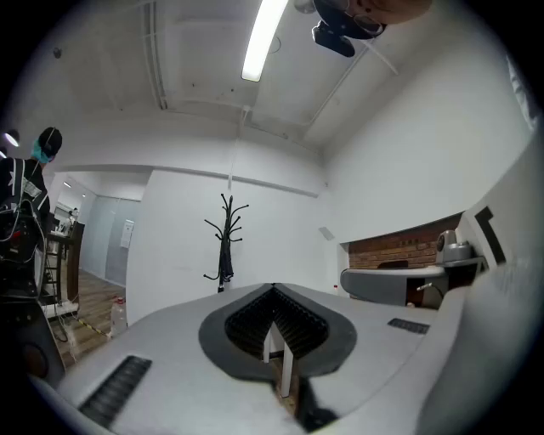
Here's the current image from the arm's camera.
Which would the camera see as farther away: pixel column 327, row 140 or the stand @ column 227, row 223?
pixel column 327, row 140
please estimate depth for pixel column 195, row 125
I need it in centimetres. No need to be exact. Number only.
165
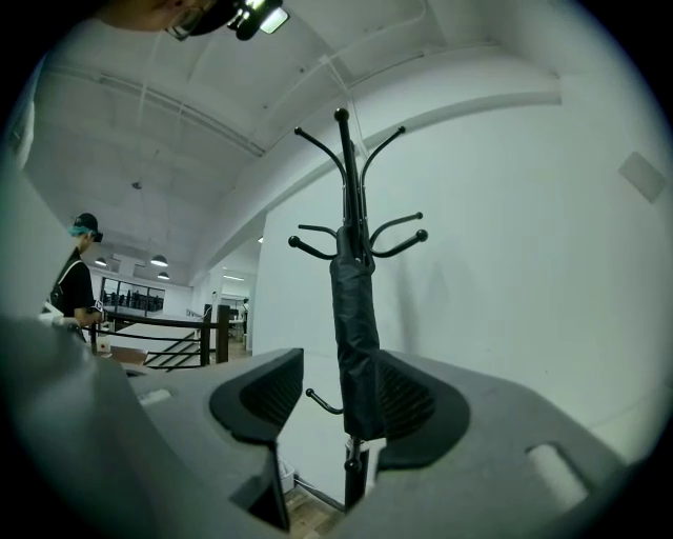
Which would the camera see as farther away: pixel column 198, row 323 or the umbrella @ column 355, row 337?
pixel column 198, row 323
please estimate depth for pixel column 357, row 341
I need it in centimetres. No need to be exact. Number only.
20
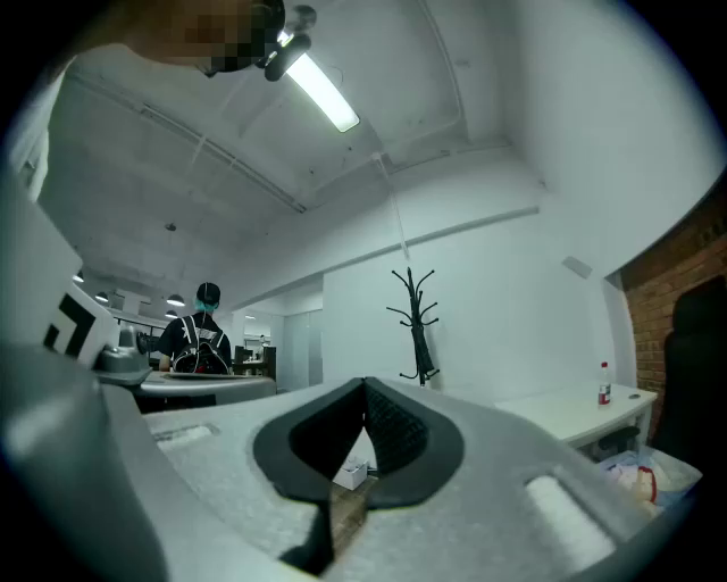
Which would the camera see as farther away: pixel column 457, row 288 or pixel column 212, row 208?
pixel column 212, row 208
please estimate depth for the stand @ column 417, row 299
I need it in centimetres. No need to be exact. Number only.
114
